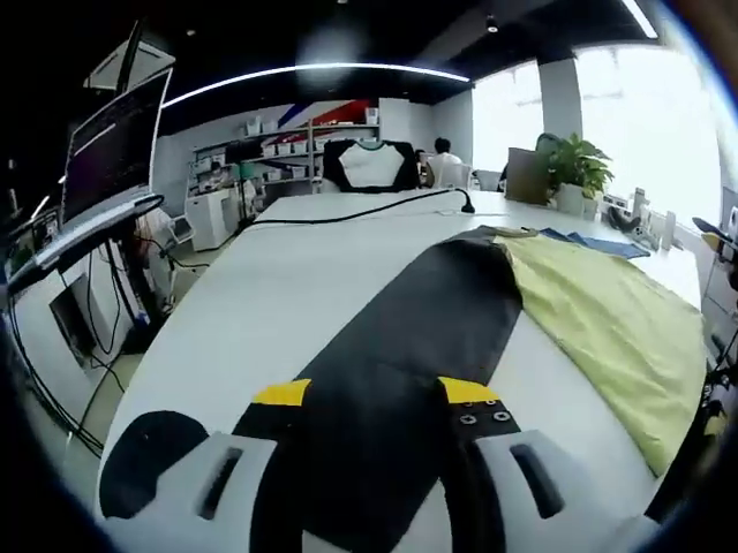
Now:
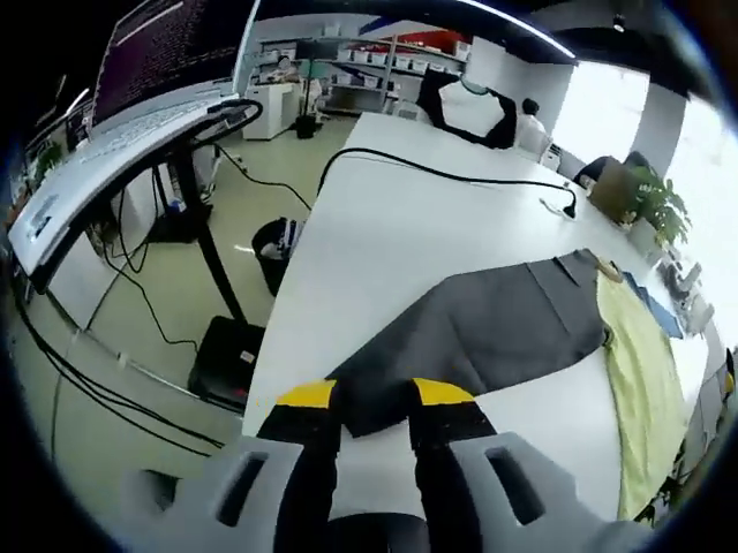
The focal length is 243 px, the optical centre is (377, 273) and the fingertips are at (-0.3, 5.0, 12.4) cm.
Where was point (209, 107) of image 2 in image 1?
[136, 201]
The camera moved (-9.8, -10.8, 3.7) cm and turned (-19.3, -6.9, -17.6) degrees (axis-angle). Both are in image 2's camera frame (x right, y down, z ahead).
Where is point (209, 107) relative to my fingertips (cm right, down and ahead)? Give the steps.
Match in image 1: (136, 201)
Lens distortion: too large to triangulate
Estimated depth ≈ 13.7 cm
Right of the camera ≈ -15.0 cm
Down from the camera ≈ -14.7 cm
From the fingertips = (right, down, depth) - fingertips = (-15.0, -14.7, 13.7) - (-0.3, 5.0, 12.4) = (-14.7, -19.7, 1.3) cm
Would the fingertips close on that exact spot? no
